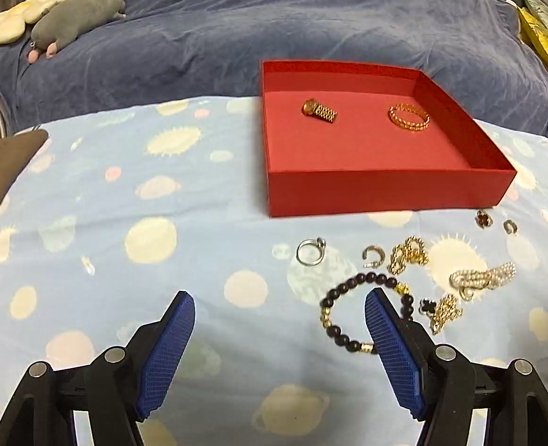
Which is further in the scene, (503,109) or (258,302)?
(503,109)

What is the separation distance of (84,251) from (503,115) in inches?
45.33

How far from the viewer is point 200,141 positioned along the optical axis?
0.306m

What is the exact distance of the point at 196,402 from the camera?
0.145 meters

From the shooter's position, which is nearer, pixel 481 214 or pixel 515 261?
pixel 515 261

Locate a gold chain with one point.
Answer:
(409, 254)

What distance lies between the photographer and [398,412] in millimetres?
139

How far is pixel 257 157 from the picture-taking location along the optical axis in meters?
0.285

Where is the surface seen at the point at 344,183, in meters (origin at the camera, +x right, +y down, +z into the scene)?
(0.052, -0.029, 0.211)

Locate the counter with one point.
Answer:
(101,263)

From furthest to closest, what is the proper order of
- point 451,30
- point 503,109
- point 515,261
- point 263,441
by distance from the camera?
point 451,30
point 503,109
point 515,261
point 263,441

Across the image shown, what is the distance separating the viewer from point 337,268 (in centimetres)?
20.8

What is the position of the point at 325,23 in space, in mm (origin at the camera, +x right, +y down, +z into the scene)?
(143, -563, 680)

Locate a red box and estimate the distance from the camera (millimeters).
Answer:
[379,183], 211 millimeters

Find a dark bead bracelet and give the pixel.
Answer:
(339, 320)

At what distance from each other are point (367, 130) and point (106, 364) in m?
0.340

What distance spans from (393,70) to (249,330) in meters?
0.391

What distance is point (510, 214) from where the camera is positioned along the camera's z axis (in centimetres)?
24.3

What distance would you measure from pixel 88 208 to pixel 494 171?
378 millimetres

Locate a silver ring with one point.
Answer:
(310,252)

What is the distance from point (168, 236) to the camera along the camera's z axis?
0.732ft

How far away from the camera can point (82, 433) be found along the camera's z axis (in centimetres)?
11.9
